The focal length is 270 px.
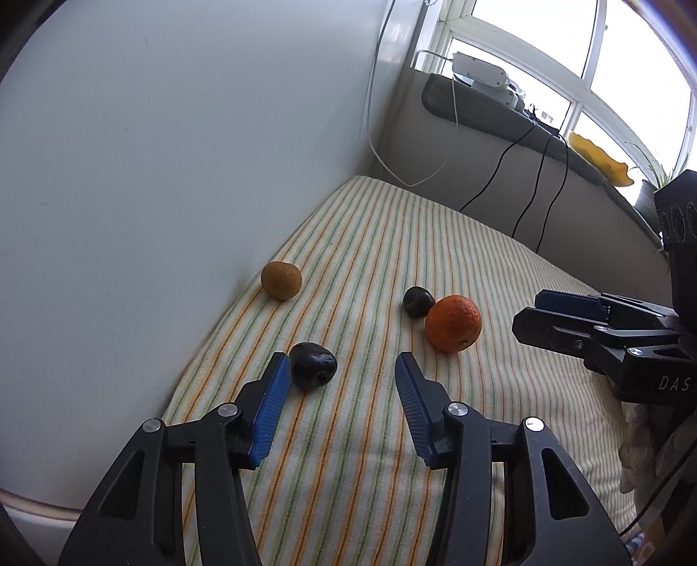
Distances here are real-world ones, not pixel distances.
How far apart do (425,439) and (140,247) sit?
0.378ft

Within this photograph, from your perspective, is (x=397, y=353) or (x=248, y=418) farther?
(x=397, y=353)

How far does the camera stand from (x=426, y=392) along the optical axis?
0.295 feet

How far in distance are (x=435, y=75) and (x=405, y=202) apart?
0.293 meters

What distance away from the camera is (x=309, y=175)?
20.8 cm

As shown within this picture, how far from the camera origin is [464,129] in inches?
15.39

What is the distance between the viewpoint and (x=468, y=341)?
15.9 cm

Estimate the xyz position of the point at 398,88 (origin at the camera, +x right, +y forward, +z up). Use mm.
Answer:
(102, 389, 375)

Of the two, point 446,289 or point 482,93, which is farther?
point 482,93

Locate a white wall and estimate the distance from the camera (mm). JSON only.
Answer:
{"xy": [152, 173], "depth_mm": 66}

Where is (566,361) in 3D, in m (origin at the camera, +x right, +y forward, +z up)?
(0.224, 0.194, -0.073)

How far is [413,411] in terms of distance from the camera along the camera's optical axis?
0.291 ft

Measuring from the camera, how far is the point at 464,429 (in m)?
0.067

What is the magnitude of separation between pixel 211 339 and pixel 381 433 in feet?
0.360

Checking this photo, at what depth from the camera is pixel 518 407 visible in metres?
0.148

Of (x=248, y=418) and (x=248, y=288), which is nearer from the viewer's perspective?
(x=248, y=418)

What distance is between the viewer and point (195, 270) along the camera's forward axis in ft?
0.375

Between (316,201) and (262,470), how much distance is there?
23.1 centimetres

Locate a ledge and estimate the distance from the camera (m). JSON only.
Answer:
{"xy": [500, 113], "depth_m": 0.350}

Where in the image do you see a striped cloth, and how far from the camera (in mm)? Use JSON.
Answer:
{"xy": [370, 435], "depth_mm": 121}

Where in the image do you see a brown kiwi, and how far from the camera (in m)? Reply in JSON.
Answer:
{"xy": [281, 280], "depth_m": 0.167}
